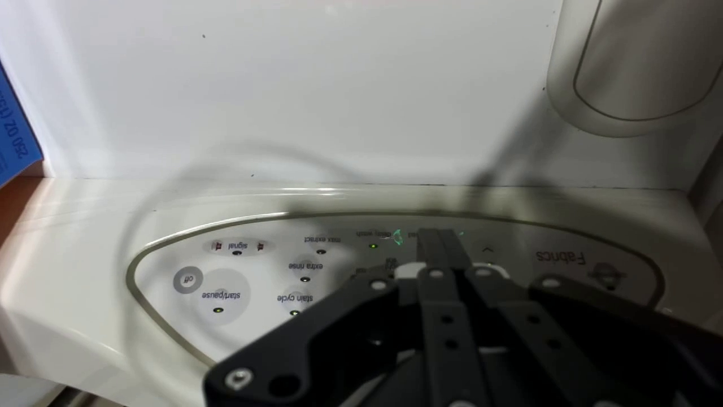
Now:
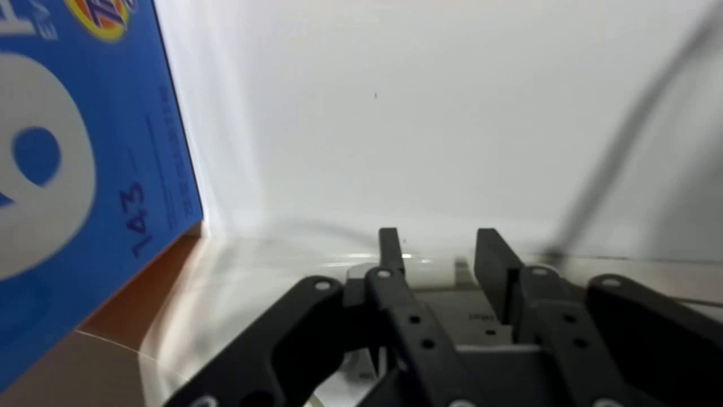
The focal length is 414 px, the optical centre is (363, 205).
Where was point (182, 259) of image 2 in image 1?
[24, 199]
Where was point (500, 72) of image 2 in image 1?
[320, 20]
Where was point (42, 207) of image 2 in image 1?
out of view
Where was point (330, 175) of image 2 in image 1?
[171, 115]
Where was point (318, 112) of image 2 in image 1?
[149, 51]
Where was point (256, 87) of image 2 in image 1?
[76, 22]
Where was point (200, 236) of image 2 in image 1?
[43, 176]
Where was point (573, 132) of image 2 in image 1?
[389, 79]
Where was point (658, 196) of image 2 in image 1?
[461, 137]
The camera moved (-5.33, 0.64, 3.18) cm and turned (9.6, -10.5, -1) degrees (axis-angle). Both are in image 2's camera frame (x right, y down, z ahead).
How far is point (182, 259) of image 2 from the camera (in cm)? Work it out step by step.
Same point in image 1: (24, 199)
Lens distortion: small
Corrected for the turn = (24, 199) rotated by (-9.6, 10.5, 1) degrees = (132, 261)
Shift in x = 132 - 182 = -50 px
Pixels from centre = 132 - 363 = -231 px
Depth = (focal length * move right - pixels from centre * move ahead) / shift = (414 * (-5.33) - (-231) * 3.18) / (-50) = (-2206.62 - (-734.58)) / (-50) = -1472.04 / (-50) = 29.4 cm
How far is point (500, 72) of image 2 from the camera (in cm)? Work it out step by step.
Same point in image 1: (320, 20)
Lens distortion: small
Corrected for the turn = (320, 20) rotated by (-9.6, 10.5, 1) degrees = (399, 98)
Shift in x = 399 - 500 = -101 px
Pixels from centre = 399 - 363 = 36 px
Depth = (focal length * move right - pixels from centre * move ahead) / shift = (414 * (-5.33) - 36 * 3.18) / (-101) = (-2206.62 - 114.48) / (-101) = -2321.1 / (-101) = 23.0 cm
